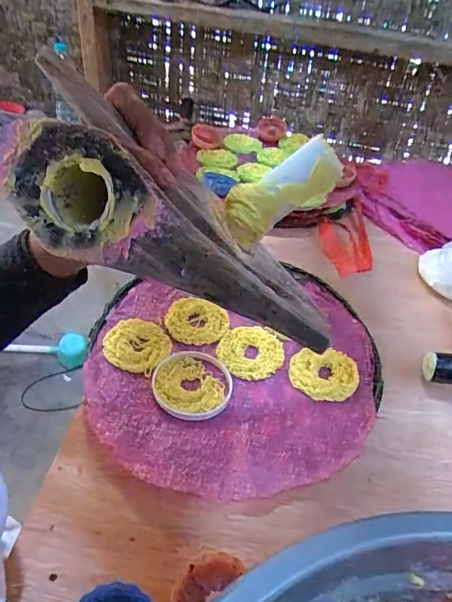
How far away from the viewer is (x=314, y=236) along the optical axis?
0.727m

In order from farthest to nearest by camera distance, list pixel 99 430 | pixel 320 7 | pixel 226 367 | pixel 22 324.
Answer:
pixel 320 7, pixel 226 367, pixel 99 430, pixel 22 324

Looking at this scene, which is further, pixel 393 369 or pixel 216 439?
pixel 393 369

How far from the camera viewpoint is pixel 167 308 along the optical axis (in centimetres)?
57.8

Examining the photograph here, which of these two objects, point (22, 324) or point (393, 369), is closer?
point (22, 324)

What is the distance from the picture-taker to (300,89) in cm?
122.8

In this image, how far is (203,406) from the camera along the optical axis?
0.469 m

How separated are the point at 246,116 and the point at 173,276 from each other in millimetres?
1133

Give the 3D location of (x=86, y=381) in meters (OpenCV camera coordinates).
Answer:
(-0.155, 0.089, 0.482)

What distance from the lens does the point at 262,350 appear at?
1.758 feet

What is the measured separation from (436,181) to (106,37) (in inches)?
37.54

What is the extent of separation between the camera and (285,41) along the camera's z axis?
1.189 meters

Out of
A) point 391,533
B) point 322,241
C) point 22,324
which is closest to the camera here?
point 391,533

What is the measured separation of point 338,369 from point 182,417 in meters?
0.193

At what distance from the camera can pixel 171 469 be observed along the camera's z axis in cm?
41.5

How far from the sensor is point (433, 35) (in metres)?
0.973

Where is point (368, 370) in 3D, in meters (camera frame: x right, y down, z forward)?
(0.175, 0.085, 0.533)

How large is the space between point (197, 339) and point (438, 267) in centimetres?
38.1

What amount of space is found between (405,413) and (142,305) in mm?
348

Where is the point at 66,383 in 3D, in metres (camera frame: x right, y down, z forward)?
(-0.585, 0.302, 1.594)

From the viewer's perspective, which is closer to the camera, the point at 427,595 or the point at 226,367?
the point at 427,595

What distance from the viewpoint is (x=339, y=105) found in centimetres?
120.1

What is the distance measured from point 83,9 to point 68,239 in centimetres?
116.5
